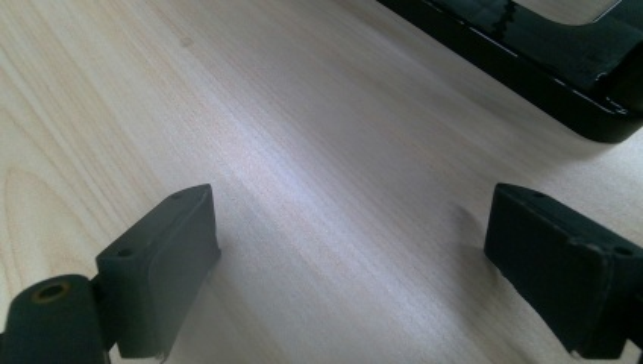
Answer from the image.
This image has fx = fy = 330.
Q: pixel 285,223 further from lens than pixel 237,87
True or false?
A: False
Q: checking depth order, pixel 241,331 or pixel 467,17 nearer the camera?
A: Pixel 241,331
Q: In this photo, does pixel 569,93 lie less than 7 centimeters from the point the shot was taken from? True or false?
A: False
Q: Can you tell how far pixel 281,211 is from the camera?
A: 10.9 centimeters
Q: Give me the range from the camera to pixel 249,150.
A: 12.0 centimeters
